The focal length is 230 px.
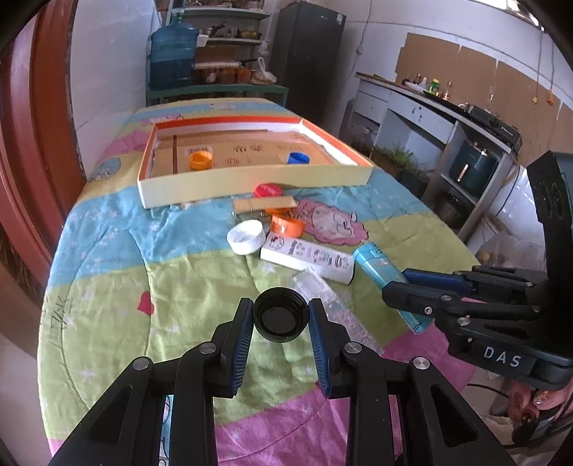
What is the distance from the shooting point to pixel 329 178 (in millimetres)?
282

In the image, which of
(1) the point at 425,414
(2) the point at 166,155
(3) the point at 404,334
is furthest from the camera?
(2) the point at 166,155

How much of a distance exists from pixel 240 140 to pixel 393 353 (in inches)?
14.32

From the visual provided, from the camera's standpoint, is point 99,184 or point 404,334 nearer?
point 404,334

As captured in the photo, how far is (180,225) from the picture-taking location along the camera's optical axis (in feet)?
0.624

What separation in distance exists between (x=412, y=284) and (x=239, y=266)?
128mm

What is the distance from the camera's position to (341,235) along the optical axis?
8.80 inches

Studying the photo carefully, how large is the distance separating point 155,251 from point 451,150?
141.3 centimetres

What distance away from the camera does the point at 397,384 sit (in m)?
0.060

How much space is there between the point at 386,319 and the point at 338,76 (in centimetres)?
273.3

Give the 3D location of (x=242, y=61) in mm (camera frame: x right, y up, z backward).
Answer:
(-436, 1789, -1818)

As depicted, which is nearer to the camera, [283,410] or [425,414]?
[425,414]

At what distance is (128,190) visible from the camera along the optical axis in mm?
217

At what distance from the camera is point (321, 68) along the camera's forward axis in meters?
1.932

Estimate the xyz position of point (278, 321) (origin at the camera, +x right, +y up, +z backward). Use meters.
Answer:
(-0.005, -0.049, -0.120)

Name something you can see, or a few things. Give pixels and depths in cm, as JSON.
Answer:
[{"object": "round black cap", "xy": [281, 319], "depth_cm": 12.0}, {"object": "white printed box", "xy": [308, 259], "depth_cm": 17.8}, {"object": "white cap", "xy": [246, 236], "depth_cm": 18.2}, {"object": "flat tan box", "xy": [264, 204], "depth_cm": 21.1}, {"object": "orange cap", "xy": [201, 160], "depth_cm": 27.9}, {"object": "lighter", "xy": [378, 264], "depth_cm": 15.9}]

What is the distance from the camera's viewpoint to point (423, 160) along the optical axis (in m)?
1.293

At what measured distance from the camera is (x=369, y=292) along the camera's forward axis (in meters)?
0.175
